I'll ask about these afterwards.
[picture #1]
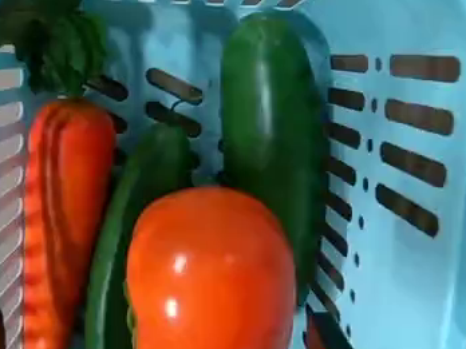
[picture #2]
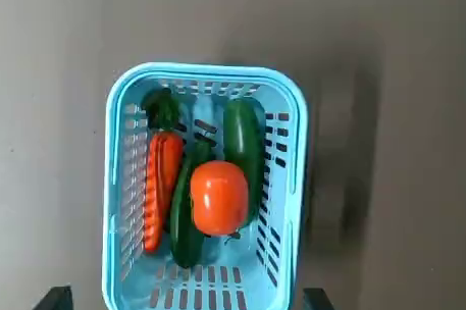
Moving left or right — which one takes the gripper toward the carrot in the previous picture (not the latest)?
left
